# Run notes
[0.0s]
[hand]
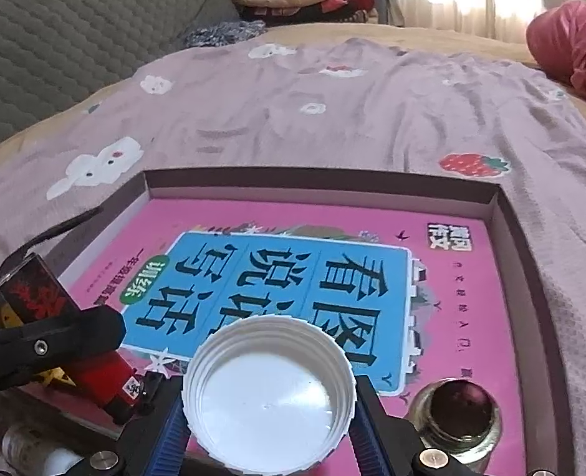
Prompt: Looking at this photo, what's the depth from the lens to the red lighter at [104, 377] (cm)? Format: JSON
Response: {"value_cm": 13.4}

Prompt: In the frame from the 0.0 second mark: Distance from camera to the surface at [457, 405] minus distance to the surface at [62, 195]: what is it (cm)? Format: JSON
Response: {"value_cm": -25.5}

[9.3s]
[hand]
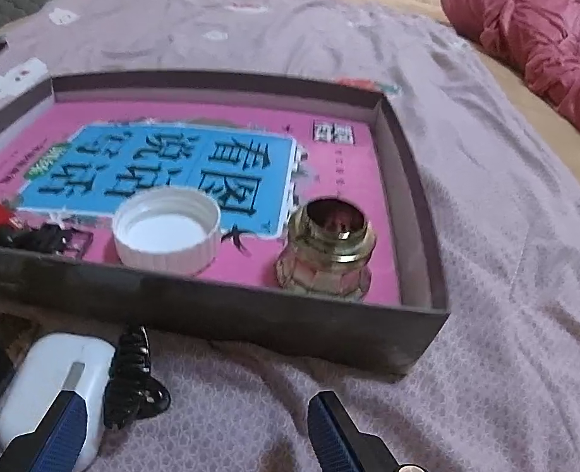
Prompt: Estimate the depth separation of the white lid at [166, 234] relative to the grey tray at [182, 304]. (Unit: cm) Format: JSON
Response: {"value_cm": 3.7}

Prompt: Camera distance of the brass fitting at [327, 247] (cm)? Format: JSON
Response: {"value_cm": 14.9}

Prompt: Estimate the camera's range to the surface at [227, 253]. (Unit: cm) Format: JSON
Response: {"value_cm": 18.2}

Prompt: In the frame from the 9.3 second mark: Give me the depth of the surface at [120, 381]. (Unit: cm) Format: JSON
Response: {"value_cm": 12.3}

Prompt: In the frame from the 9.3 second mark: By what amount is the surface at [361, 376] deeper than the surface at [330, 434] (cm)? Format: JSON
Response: {"value_cm": 5.3}

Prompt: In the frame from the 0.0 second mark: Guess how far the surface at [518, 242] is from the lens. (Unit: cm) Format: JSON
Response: {"value_cm": 20.8}

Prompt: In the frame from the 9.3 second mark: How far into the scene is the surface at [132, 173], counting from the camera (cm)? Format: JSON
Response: {"value_cm": 22.4}

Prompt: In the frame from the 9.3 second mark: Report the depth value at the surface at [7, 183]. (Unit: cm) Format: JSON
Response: {"value_cm": 21.2}

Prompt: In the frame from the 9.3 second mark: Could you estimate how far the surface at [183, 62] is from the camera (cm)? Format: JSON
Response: {"value_cm": 41.2}

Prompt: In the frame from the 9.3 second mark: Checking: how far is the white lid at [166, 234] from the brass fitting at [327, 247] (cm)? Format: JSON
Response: {"value_cm": 7.6}

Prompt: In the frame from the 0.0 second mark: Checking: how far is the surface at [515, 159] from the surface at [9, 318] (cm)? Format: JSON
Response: {"value_cm": 44.5}

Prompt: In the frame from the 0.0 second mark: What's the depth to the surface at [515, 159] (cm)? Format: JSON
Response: {"value_cm": 35.2}

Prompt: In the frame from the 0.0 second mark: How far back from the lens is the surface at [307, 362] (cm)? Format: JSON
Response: {"value_cm": 11.4}

